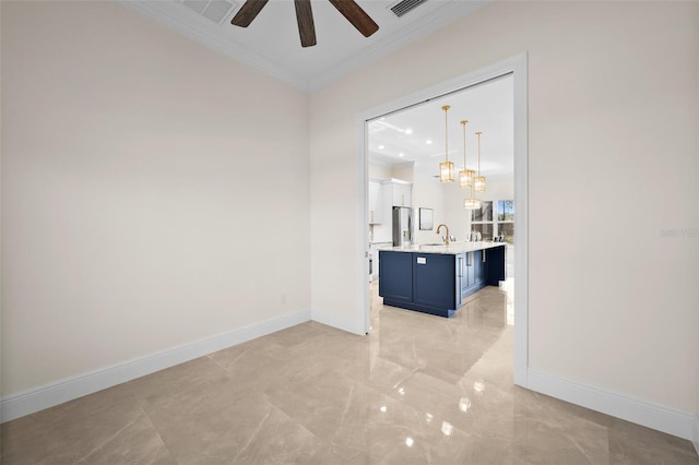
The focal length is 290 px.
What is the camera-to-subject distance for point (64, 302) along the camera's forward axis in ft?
6.89

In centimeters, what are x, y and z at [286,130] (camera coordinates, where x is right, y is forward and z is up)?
(-79, 360, 128)

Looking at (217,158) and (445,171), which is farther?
(445,171)

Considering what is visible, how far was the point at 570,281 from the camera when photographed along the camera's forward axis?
2021 millimetres

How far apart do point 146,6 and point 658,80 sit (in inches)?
149

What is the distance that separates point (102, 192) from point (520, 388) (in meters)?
3.57

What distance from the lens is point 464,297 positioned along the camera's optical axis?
498cm

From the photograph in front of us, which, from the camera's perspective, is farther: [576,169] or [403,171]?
[403,171]

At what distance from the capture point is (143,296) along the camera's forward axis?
2475mm

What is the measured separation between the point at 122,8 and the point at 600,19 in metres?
3.57

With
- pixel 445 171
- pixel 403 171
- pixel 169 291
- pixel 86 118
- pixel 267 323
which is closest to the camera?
pixel 86 118

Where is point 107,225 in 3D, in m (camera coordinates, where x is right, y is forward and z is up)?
(-1.92, 2.28, 0.06)

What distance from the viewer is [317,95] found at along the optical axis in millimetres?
3789

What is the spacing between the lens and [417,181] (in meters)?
8.80

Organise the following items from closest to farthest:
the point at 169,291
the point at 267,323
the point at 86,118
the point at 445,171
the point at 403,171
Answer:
the point at 86,118
the point at 169,291
the point at 267,323
the point at 445,171
the point at 403,171

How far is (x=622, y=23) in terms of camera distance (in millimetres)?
1820

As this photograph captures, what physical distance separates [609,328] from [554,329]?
1.01ft

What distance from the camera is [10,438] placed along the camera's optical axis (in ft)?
5.59

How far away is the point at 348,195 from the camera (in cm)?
344

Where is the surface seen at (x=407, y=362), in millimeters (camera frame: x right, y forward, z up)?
(537, 2641, -1199)

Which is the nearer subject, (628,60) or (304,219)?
(628,60)

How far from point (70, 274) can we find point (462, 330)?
380 cm

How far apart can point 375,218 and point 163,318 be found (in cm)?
570
